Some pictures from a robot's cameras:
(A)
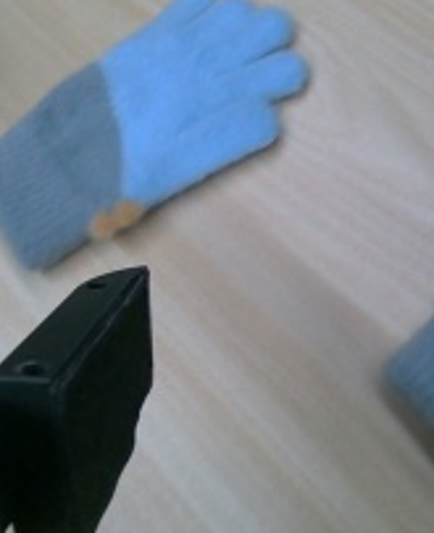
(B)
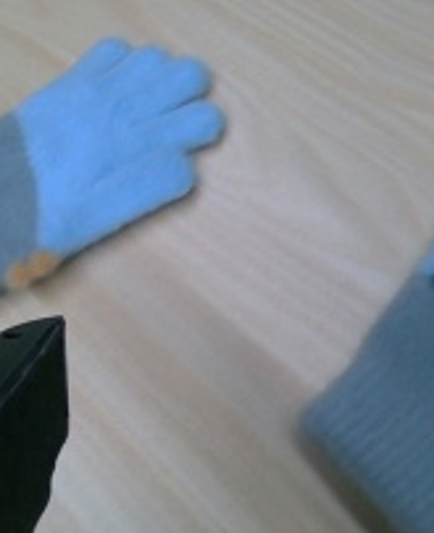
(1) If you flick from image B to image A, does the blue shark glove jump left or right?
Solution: right
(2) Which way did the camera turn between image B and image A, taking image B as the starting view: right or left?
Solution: left
